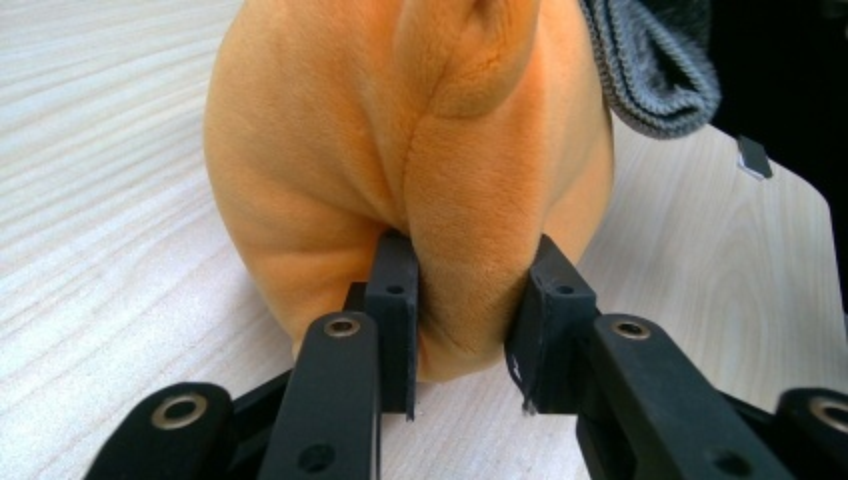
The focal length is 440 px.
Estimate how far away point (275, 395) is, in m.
0.068
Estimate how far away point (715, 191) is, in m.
0.286
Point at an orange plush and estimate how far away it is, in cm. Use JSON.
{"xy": [407, 115], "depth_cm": 7.1}
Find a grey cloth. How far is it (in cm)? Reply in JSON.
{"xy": [649, 35], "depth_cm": 12.5}
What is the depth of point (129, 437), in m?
0.052
